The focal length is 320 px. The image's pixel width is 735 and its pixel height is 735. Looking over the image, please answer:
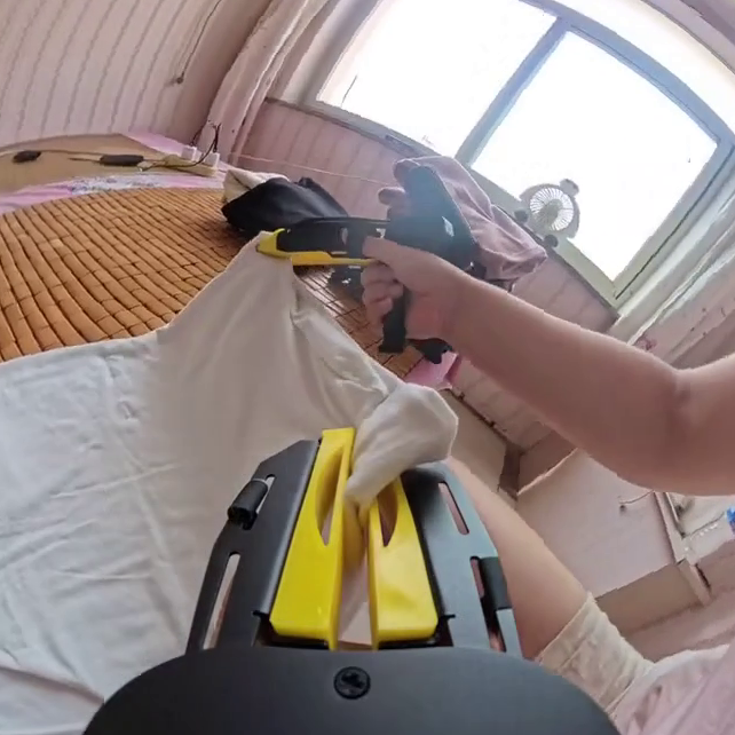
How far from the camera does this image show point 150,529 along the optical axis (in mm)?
191

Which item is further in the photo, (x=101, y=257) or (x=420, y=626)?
(x=101, y=257)

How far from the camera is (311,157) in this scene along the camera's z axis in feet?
5.423

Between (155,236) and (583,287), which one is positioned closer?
(155,236)

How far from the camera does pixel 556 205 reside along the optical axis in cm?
130.1

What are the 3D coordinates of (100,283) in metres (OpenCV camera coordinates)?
(-0.385, -0.141, 0.375)

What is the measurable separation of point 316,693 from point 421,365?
1.995 ft

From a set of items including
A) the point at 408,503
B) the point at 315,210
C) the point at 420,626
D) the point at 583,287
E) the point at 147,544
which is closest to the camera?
the point at 420,626

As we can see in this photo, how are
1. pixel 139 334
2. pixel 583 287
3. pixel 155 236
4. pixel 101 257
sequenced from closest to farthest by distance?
pixel 139 334
pixel 101 257
pixel 155 236
pixel 583 287

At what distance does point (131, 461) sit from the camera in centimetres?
22.0

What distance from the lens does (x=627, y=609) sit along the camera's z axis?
55.8cm

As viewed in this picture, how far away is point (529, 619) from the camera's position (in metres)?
0.168

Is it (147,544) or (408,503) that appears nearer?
(408,503)

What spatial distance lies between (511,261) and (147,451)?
0.660 metres

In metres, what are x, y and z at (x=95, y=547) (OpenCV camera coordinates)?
(-0.193, 0.116, 0.153)

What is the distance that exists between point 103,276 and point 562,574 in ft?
2.204

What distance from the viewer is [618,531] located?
0.737 metres

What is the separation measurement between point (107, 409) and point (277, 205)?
1.853ft

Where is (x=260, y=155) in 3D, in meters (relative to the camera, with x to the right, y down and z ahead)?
(-0.641, -1.335, 1.739)

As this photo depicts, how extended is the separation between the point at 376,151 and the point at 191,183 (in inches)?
40.86

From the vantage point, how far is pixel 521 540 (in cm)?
23.1

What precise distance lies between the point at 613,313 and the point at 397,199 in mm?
1300

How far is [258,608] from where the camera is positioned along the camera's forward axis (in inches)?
2.08
